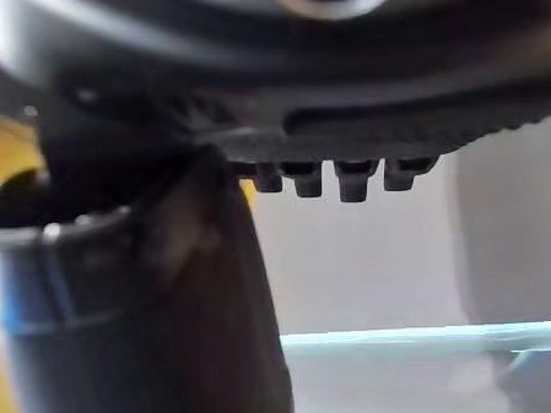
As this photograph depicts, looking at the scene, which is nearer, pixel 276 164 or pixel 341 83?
pixel 341 83

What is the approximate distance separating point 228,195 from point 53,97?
0.105ft

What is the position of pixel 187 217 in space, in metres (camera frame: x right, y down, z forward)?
(-0.015, 0.002, 0.062)

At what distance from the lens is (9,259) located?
5.1cm

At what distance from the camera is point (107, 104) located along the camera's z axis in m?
0.059

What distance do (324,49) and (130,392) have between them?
60 millimetres

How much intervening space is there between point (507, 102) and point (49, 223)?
76mm

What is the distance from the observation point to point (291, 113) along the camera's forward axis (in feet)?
0.215

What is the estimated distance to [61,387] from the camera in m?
0.062

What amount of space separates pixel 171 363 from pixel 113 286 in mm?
16

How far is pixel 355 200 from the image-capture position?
13.1 cm

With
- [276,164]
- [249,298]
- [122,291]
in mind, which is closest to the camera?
[122,291]

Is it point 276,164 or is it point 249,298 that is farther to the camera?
point 276,164

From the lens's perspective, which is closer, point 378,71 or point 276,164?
point 378,71

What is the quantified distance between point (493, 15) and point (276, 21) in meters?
0.033

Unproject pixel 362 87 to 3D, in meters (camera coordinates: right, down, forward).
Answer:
(0.014, -0.019, 0.059)

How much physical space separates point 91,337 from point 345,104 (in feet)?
0.177

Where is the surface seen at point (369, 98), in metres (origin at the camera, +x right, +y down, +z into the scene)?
(0.016, -0.018, 0.062)

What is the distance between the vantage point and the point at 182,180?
6.1 cm

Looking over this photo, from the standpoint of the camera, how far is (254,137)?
0.072 meters

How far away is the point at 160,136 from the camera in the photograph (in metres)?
0.062

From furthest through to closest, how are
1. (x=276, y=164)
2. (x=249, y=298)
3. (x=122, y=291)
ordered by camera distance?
(x=276, y=164)
(x=249, y=298)
(x=122, y=291)

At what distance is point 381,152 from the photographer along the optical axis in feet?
0.273
